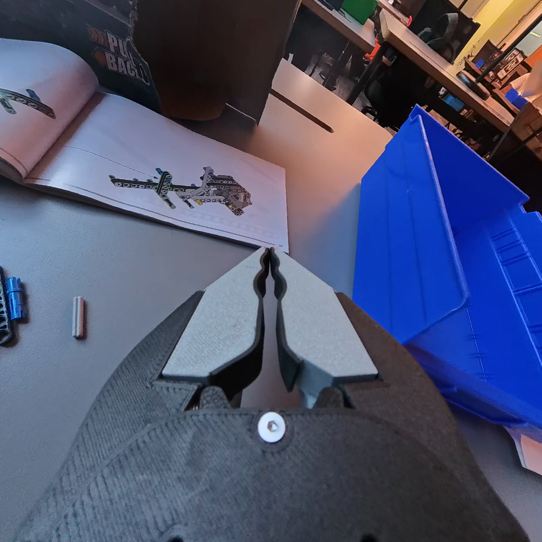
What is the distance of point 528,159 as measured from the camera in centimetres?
164.9

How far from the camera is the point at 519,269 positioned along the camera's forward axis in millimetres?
274

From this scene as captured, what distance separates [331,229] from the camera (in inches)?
10.38

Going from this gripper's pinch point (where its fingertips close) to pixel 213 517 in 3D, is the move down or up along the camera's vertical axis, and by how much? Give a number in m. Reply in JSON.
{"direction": "down", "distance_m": 0.056}

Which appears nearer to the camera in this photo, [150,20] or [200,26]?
[150,20]

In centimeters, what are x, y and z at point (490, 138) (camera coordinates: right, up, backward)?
(136.9, 82.8, -142.1)

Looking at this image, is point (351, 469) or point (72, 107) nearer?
point (351, 469)

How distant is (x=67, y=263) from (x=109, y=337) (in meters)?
0.05

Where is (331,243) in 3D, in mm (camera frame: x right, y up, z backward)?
(67, 31, -252)

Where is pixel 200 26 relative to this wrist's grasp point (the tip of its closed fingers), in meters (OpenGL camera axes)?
(-0.061, 0.199, -0.046)

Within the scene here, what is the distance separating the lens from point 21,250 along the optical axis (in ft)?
0.44

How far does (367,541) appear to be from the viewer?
3.7cm

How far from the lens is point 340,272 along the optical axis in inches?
9.29

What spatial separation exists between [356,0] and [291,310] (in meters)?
1.96

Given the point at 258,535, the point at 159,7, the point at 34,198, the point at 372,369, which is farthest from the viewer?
the point at 159,7

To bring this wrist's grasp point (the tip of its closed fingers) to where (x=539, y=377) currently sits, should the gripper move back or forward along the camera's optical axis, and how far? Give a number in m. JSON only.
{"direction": "forward", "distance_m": 0.066}

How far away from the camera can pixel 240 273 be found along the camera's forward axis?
0.11 m

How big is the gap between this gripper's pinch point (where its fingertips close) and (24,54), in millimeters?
230

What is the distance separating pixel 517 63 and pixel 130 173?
18.179 ft

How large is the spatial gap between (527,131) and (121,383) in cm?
229.4

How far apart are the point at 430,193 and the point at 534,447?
0.872 feet

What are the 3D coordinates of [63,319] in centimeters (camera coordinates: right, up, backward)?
(-11.6, -2.7, -12.7)

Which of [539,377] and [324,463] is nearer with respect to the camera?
[324,463]

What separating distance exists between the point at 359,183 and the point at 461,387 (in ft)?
0.93

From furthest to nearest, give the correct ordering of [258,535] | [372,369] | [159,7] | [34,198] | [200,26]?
[200,26] > [159,7] > [34,198] > [372,369] > [258,535]

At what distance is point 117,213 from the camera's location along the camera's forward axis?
16.8 centimetres

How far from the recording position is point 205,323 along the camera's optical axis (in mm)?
80
